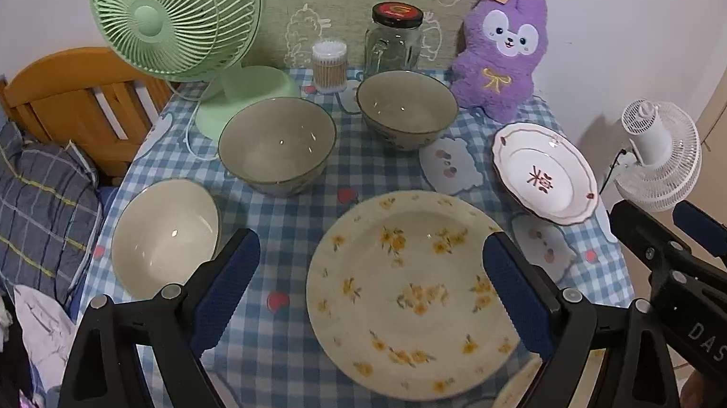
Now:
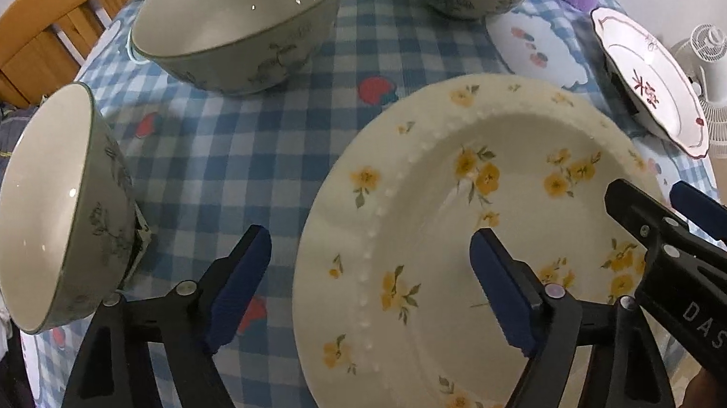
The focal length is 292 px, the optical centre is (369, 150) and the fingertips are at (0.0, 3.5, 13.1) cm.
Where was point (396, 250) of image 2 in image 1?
[351, 270]
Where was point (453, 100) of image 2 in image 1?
[381, 206]
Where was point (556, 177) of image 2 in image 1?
[440, 243]
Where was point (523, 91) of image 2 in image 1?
[420, 199]
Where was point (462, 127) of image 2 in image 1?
[384, 218]
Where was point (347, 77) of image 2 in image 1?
[332, 188]
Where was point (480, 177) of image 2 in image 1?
[394, 242]
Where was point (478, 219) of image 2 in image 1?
[392, 261]
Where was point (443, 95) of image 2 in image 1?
[376, 203]
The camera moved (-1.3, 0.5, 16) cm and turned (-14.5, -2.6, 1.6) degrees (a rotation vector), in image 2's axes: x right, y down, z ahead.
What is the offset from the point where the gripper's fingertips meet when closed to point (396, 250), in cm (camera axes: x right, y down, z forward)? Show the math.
Match in image 1: (351, 270)
Lens distortion: too large to triangulate
Estimated depth: about 10.9 cm
Right of the camera: about 1.1 cm
Down from the camera: about 3.9 cm
From the fingertips = (right, down, depth) - fingertips = (1.1, 3.9, 10.9) - (0.0, 3.5, 13.1) = (1.1, 0.4, -2.2) cm
Would closing now pinch that exact spot? yes
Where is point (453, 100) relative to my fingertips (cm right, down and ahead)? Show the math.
Match in image 1: (381, 206)
Lens distortion: small
With the camera's turn undone = (381, 206) rotated by (14.5, 2.6, -1.6) degrees = (395, 131)
Shift in x = 395 - 453 = -58 px
Pixels from centre = 395 - 369 = 26 px
Depth = (focal length * move right - pixels from centre * move ahead) / shift = (292 * (-1.3) - 26 * 16) / (-58) = (-379.6 - 416) / (-58) = -795.6 / (-58) = 13.7 cm
Right of the camera: about 4.1 cm
Down from the camera: about -2.4 cm
From the fingertips = (right, down, depth) - fingertips = (4.1, -2.4, 13.7) - (0.0, 3.5, 13.1) = (4.1, -5.9, 0.6) cm
Would closing now pinch that exact spot? no
